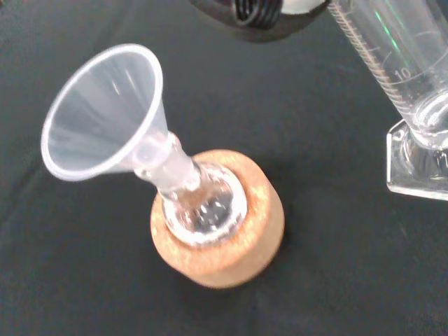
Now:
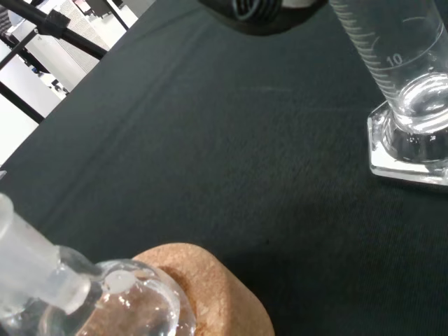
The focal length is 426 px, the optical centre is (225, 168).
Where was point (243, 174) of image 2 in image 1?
[249, 99]
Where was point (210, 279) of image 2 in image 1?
[255, 175]
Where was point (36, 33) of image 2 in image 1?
out of view
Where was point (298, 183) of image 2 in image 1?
[291, 113]
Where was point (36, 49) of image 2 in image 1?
out of view
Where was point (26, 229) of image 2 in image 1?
[181, 150]
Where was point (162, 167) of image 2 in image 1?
[175, 80]
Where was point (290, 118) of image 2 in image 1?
[283, 59]
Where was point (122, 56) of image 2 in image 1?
out of view
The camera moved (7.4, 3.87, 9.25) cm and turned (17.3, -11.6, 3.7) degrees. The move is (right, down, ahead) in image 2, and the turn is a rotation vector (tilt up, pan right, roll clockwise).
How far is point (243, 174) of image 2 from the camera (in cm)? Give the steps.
Match in image 1: (249, 99)
Lens distortion: small
Without the rotation = (249, 99) rotated by (-17.3, 11.6, -3.7) degrees = (338, 225)
Disparity in x = 338 - 243 = 95 px
Pixels from centre = 338 - 225 = 113 px
Depth = (focal length * move right - pixels from centre * move ahead) / disparity = (426 * 7.4 - 113 * 9.25) / 95 = (3152.4 - 1045.25) / 95 = 2107.15 / 95 = 22.2 cm
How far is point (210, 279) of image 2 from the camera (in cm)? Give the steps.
Match in image 1: (255, 175)
Lens distortion: small
Without the rotation = (255, 175) rotated by (-17.3, 11.6, -3.7) degrees = (354, 306)
Disparity in x = 354 - 210 = 144 px
Pixels from centre = 354 - 225 = 129 px
Depth = (focal length * move right - pixels from centre * move ahead) / disparity = (426 * 7.4 - 129 * 9.25) / 144 = (3152.4 - 1193.25) / 144 = 1959.15 / 144 = 13.6 cm
